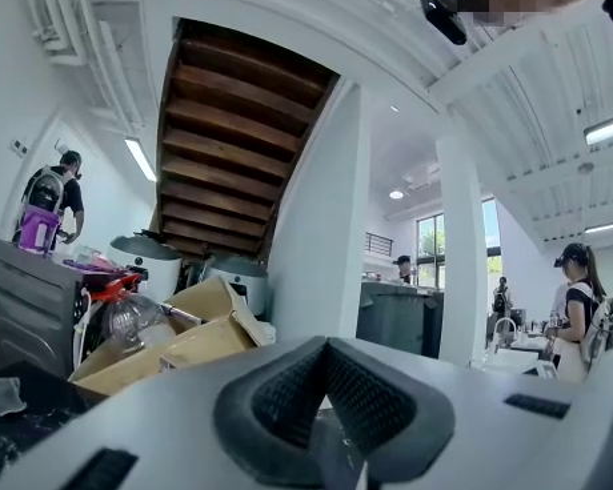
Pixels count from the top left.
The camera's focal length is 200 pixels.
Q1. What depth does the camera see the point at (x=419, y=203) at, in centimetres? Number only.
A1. 584.5

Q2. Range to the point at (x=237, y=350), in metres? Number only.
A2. 0.467

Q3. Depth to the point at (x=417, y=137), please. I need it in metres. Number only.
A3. 3.848

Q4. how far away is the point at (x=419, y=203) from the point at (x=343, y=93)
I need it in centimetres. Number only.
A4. 554.9

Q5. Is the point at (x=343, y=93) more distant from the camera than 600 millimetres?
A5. yes

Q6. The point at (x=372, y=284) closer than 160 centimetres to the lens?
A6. yes

